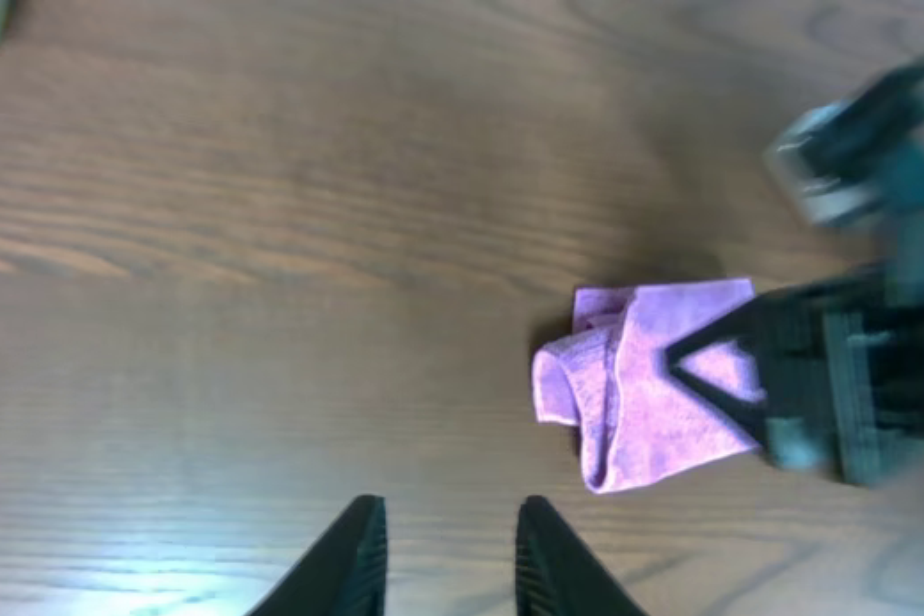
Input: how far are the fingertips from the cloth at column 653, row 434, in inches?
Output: Roughly 12.4 in.
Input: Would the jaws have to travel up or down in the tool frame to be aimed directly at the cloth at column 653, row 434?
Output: Down.
